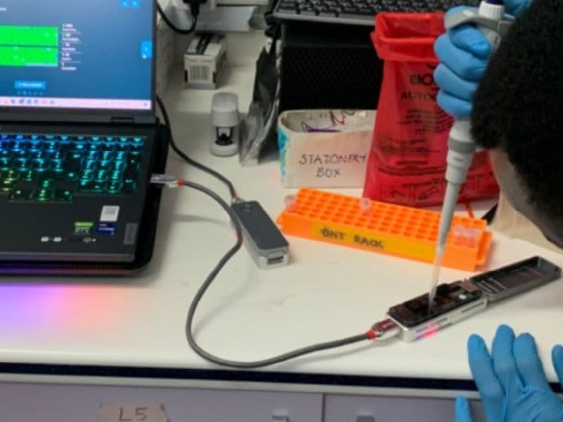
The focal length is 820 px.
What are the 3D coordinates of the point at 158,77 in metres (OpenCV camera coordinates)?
(-0.17, -0.19, 1.13)

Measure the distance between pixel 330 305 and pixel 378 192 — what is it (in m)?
0.21

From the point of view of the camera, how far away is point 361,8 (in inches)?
40.3

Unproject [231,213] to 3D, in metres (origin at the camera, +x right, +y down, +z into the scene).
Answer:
(-0.05, 0.00, 0.88)

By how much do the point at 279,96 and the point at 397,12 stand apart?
0.18 metres

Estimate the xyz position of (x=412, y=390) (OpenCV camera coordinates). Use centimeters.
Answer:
(11, 15, 71)

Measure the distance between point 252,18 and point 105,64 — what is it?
0.39m

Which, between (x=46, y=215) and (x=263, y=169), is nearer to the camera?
(x=46, y=215)

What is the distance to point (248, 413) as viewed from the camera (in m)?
0.76

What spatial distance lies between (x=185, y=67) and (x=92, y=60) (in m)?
0.28

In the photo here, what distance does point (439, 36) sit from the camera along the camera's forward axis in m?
0.83

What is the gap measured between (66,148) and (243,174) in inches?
8.3

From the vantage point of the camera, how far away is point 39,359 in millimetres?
693

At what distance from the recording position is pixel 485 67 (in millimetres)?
637

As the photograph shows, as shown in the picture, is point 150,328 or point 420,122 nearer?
point 150,328

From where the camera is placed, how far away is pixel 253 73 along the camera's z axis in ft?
4.22

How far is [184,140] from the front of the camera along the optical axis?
3.49 feet

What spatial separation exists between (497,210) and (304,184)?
0.22 metres

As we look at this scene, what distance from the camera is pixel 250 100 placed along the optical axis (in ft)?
3.88

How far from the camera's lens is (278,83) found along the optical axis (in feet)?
3.41

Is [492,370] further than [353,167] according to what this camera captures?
No
